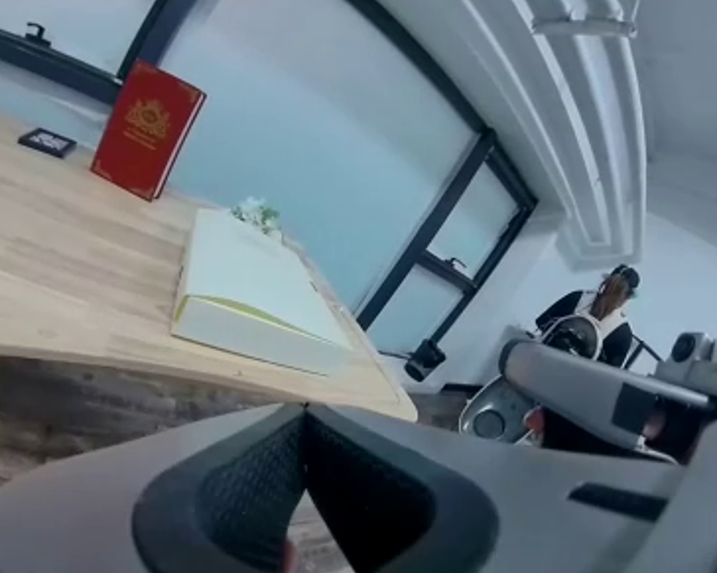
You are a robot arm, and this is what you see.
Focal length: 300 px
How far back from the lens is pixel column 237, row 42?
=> 87.5 cm
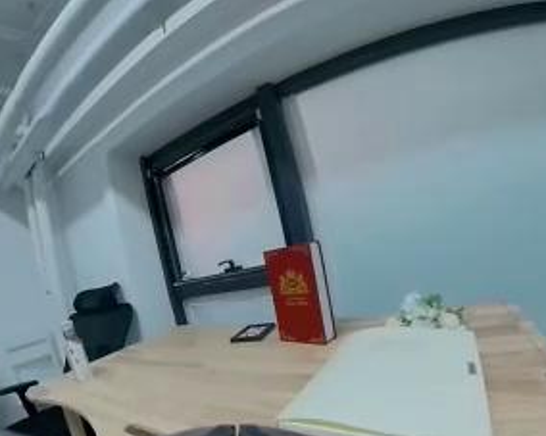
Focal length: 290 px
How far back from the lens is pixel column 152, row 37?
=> 115.3 cm
